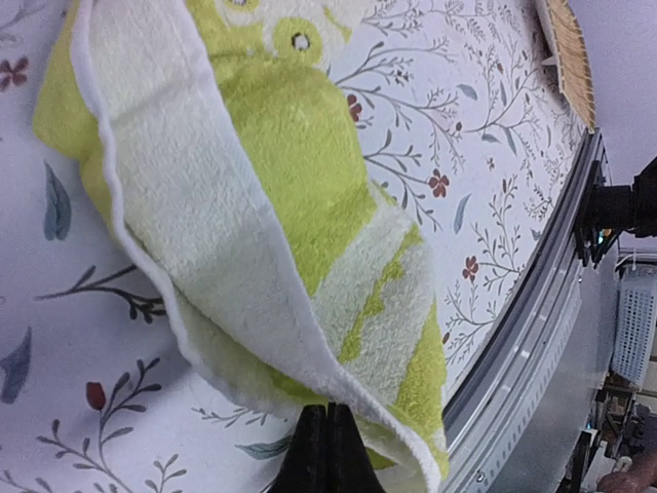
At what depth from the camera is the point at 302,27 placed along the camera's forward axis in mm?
139

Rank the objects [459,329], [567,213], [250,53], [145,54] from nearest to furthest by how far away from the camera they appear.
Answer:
[145,54]
[250,53]
[459,329]
[567,213]

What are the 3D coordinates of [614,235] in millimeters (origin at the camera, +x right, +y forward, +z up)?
(458, 424, 10)

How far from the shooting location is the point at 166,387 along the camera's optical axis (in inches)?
4.51

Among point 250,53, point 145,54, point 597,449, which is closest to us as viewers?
point 145,54

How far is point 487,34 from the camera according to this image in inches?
9.60

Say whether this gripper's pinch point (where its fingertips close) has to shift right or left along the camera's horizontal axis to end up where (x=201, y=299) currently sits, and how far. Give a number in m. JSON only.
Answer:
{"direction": "left", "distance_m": 0.034}

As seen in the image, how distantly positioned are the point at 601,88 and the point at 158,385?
72.0cm

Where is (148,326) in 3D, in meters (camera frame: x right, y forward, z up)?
(-0.063, 0.112, -0.030)

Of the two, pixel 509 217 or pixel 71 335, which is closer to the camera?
pixel 71 335

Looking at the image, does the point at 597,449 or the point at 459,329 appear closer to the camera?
the point at 459,329

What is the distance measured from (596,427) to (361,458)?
2.927 ft

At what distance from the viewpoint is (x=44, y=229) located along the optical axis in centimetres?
9.1

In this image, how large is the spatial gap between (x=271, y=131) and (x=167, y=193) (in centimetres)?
3.5

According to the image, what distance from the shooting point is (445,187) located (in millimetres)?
201

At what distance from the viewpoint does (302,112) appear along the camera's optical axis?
0.333 feet

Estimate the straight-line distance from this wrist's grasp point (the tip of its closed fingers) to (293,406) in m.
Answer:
0.014

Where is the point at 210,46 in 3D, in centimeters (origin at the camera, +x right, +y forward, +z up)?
(-4.2, 11.1, 7.2)

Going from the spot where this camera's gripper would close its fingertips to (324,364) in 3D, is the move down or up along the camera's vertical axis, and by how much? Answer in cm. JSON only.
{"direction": "up", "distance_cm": 1.8}

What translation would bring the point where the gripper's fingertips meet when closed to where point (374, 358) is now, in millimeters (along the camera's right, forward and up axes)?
(18, 32, 8)

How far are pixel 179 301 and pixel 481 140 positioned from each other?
0.736 feet

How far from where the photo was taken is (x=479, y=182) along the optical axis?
0.225m

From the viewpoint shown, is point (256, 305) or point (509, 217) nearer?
point (256, 305)

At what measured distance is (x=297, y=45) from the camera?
0.449ft

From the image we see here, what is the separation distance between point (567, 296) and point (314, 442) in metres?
0.396

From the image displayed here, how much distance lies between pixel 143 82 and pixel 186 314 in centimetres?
6.4

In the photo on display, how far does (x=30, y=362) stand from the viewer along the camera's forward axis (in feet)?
0.281
